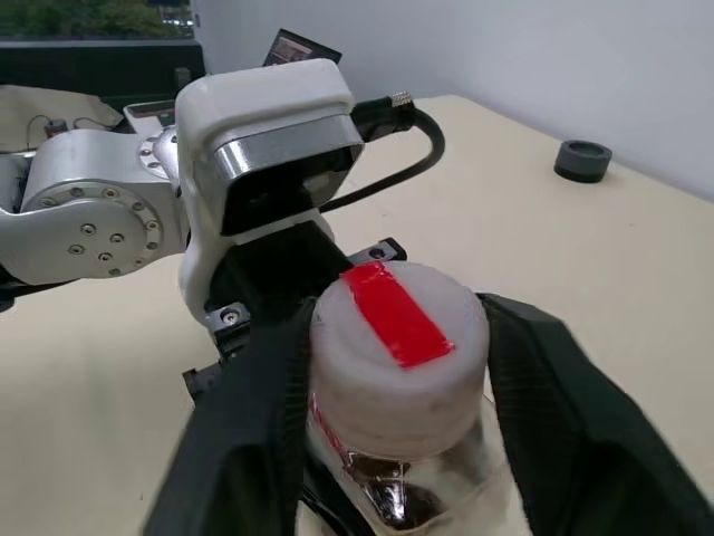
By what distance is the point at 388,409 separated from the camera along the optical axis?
0.285 ft

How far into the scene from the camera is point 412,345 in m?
0.091

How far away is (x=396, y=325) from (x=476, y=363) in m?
0.018

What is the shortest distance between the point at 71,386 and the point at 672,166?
2.322 ft

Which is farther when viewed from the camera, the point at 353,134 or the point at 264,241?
the point at 264,241

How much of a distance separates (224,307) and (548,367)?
4.71 inches

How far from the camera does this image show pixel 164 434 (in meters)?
0.261

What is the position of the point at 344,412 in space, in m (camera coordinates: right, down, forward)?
(-0.002, 0.030, 0.093)

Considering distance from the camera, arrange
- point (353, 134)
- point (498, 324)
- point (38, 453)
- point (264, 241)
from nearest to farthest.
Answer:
point (498, 324) < point (353, 134) < point (264, 241) < point (38, 453)

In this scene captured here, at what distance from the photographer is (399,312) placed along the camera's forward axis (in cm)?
9.7

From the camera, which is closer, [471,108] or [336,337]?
[336,337]

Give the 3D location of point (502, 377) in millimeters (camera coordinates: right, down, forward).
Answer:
(29, 21, 83)

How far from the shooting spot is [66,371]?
11.61 inches

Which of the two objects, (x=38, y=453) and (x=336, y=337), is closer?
(x=336, y=337)

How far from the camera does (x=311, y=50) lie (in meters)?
1.029

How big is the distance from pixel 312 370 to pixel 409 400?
0.072 feet

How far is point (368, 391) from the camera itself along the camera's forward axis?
0.284 ft

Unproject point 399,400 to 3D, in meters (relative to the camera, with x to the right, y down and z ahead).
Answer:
(0.009, 0.025, 0.086)

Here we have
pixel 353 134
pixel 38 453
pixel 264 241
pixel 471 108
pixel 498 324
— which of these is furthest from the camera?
pixel 471 108

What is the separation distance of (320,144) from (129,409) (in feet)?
0.763

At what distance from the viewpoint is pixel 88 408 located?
27.3 cm

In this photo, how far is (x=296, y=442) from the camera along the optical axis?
0.072 meters

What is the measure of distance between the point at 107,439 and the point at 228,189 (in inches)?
8.37
